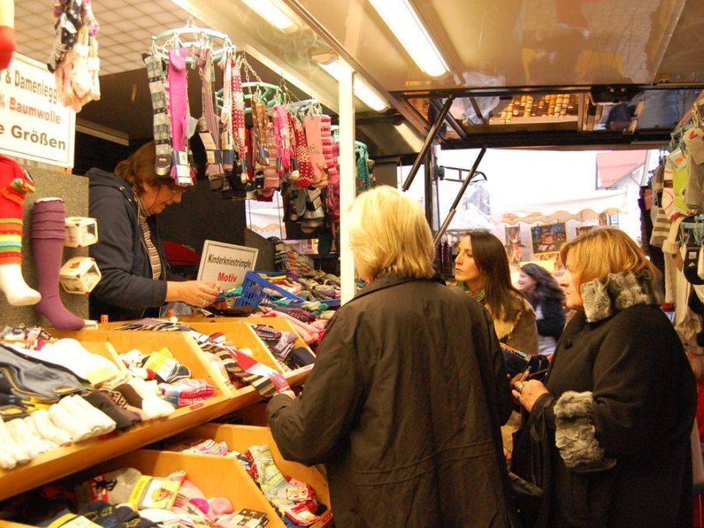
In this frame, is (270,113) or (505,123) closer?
(270,113)

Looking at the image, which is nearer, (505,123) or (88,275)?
(88,275)

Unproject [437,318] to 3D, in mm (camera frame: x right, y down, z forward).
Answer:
(251, 159, 1802)

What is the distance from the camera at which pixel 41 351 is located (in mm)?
1686

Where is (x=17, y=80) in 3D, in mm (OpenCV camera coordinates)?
(-1182, -651, 2174)

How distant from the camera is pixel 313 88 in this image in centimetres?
393

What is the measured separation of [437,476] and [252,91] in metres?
3.67

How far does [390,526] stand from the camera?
169 cm

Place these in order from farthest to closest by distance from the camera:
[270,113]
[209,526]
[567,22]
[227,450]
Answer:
[270,113] → [567,22] → [227,450] → [209,526]

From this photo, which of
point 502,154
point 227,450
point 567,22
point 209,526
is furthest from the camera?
point 502,154

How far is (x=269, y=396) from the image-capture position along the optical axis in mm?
2121

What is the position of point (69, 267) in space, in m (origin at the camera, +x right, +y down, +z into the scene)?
(-1.06, 0.01, 2.30)

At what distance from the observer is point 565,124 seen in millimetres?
4975

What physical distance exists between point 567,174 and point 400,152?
10.3 feet

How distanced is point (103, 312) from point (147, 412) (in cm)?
138

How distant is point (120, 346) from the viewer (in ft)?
6.92

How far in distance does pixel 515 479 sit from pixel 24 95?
2.31m

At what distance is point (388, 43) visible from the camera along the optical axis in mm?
3024

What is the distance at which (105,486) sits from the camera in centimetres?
175

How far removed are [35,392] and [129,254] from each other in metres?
1.26

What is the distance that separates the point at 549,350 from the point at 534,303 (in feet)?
2.09

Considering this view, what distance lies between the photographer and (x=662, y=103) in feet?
14.6

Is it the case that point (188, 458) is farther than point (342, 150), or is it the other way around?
point (342, 150)
